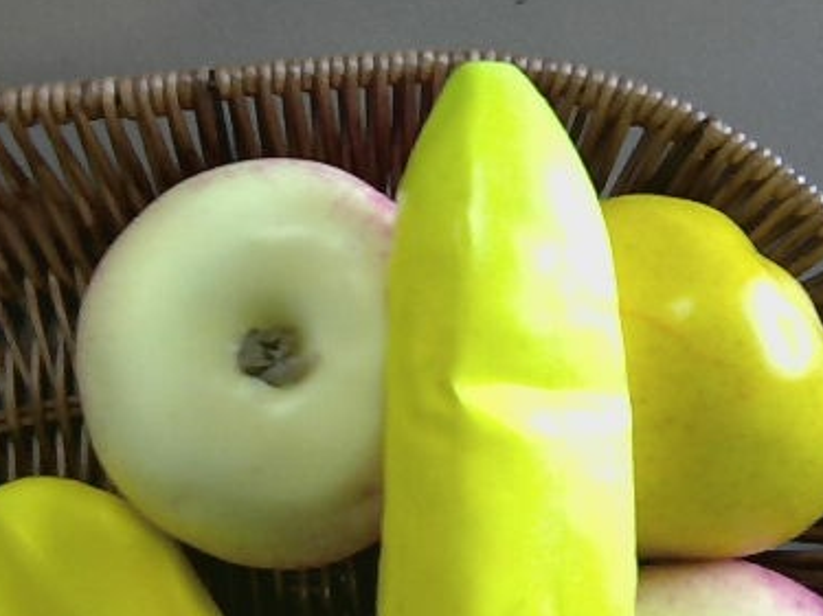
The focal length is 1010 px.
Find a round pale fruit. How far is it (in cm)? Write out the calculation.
Position in the image: (233, 312)
Edge pixels: (221, 555), (241, 163)
Span in pixels = √((241 − 221)² + (555 − 163)²) = 393 px
Physical span ≈ 7.2 cm
Distance = focal length × physical span / span in pixels = 1010 × 7.2 / 393 = 18.5 cm
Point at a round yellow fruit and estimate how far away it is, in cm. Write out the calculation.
Position in the image: (745, 393)
Edge pixels: (723, 216), (759, 552)
Span in pixels = √((759 − 723)² + (552 − 216)²) = 338 px
Physical span ≈ 6.4 cm
Distance = focal length × physical span / span in pixels = 1010 × 6.4 / 338 = 19.1 cm
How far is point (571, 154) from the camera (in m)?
0.160
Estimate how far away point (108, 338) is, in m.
0.185
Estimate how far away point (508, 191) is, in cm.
15.1
